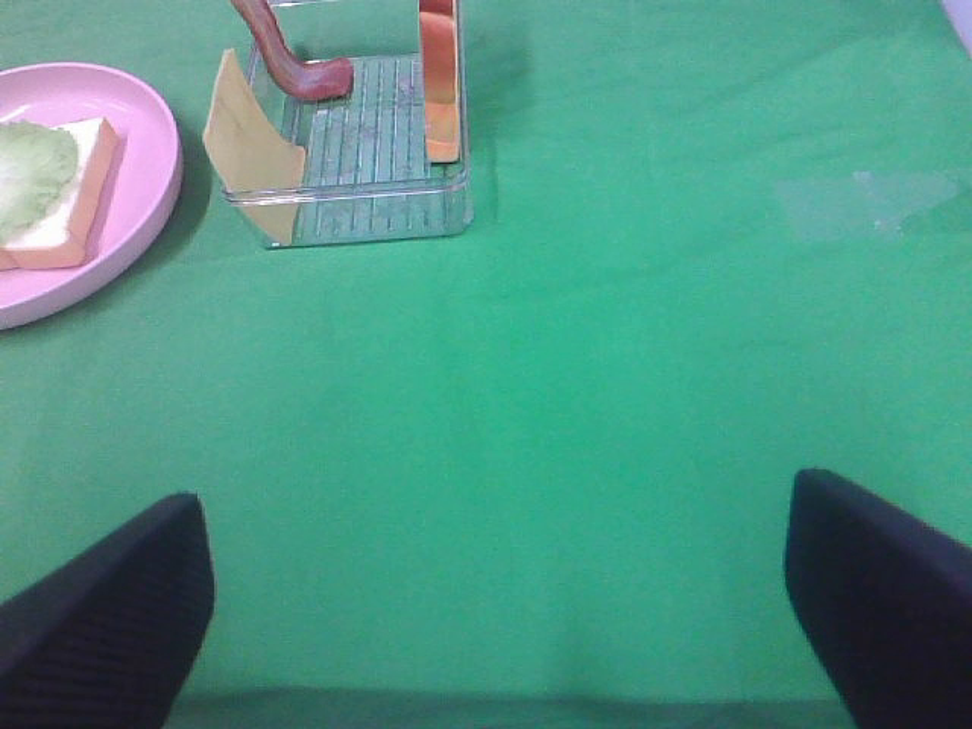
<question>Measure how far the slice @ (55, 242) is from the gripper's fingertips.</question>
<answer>15.3 inches</answer>
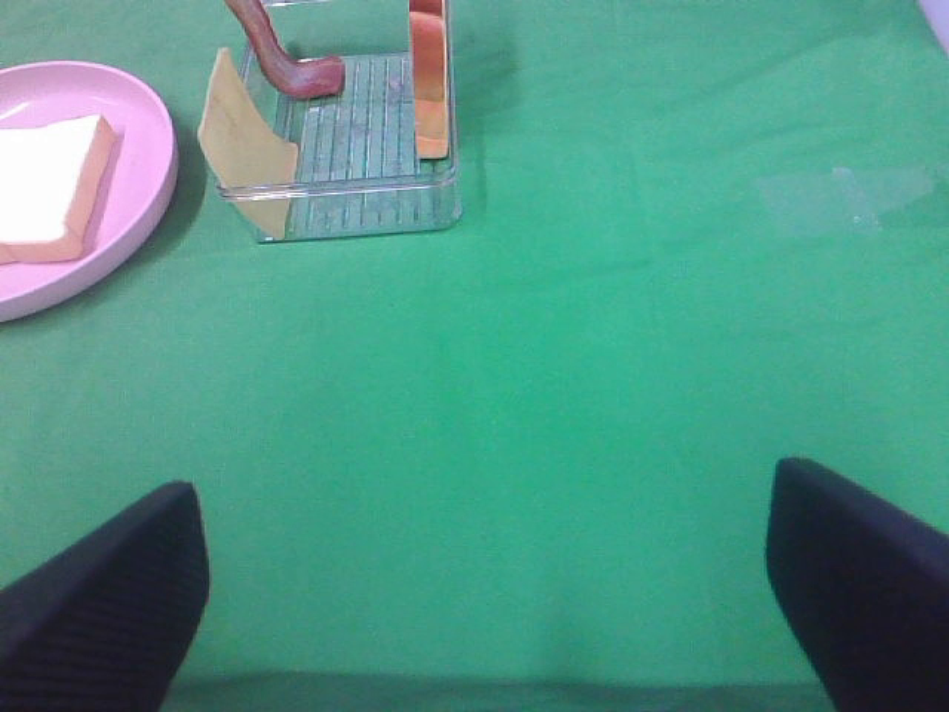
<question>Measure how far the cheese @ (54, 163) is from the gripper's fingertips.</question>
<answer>17.1 inches</answer>
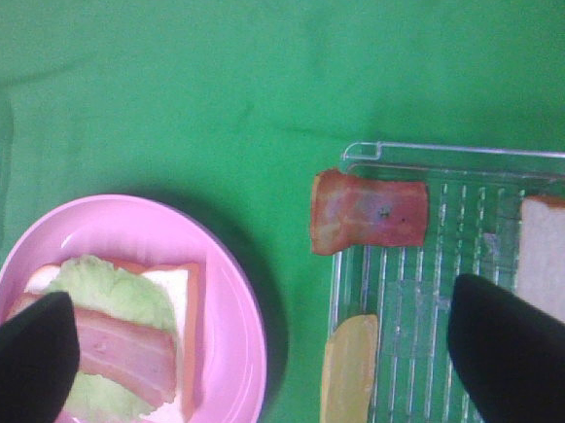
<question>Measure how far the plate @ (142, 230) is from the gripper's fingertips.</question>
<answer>9.9 inches</answer>
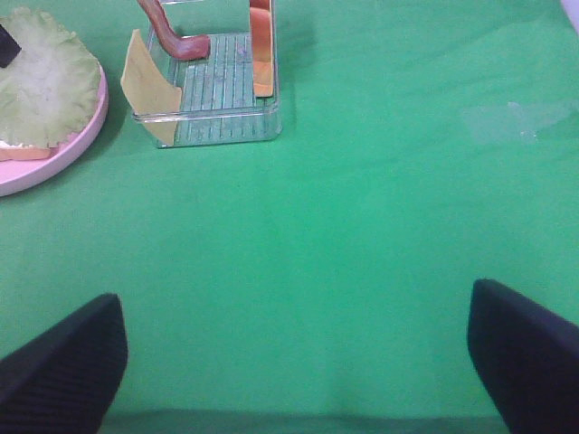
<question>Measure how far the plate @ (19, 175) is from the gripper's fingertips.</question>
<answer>14.2 inches</answer>
